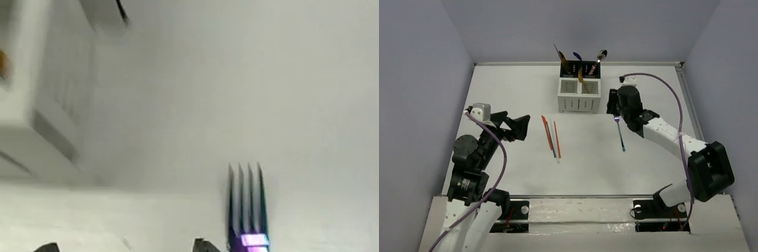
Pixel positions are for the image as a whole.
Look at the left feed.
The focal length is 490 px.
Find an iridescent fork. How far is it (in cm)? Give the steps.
Pixel: (247, 217)
Edges: (226, 224), (267, 221)
Span in the image = sqrt((267 - 226)^2 + (224 - 221)^2) = 41 px
Actual span: about 2.3 cm
Distance from the camera = focal length * actual span / span in the image = 490 * 2.3 / 41 = 27.5 cm
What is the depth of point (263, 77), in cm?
30.2
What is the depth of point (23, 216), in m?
0.31
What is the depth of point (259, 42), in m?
0.31
